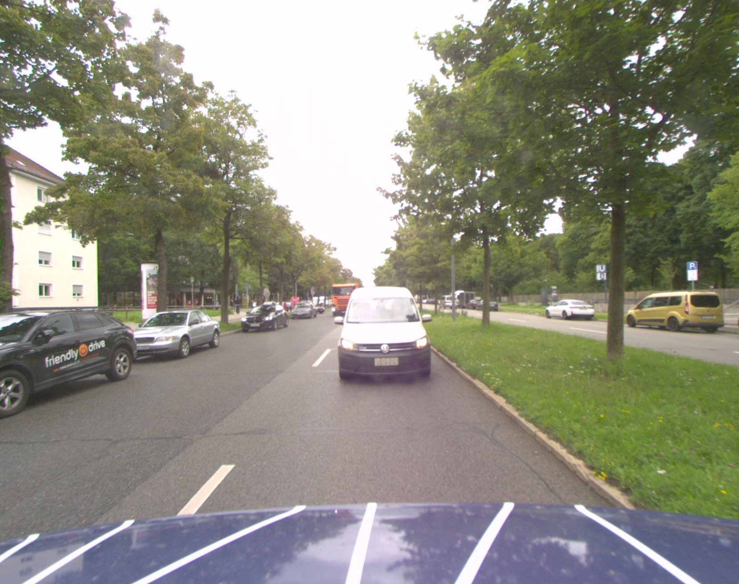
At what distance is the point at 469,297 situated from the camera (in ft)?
201

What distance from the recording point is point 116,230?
15492mm

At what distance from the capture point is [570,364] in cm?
839

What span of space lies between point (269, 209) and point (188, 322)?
51.5ft

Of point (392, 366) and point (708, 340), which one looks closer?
point (392, 366)

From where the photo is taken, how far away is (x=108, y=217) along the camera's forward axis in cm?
1558

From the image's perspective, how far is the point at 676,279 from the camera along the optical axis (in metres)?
52.1

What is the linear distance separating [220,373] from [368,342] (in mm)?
4354

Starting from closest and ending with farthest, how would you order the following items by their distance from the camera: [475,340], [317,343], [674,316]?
1. [475,340]
2. [317,343]
3. [674,316]

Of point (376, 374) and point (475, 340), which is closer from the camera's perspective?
point (376, 374)

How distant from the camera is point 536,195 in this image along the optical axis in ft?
29.1

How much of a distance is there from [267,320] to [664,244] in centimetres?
5139

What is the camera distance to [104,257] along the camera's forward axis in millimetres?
54426

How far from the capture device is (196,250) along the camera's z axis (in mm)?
51792

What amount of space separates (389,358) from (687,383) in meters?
4.75

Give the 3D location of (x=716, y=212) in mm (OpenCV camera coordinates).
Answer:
(27822, -6365, 32265)

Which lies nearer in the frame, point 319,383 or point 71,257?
point 319,383

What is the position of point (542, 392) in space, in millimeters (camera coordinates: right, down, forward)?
(2639, 1528, 6091)

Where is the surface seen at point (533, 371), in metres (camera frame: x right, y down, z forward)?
(3.09, 1.49, 7.53)

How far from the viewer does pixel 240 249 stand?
1140 inches

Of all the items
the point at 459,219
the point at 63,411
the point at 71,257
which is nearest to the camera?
the point at 63,411

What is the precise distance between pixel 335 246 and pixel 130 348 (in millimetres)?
61041

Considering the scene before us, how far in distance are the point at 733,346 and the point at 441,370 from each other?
1155 centimetres
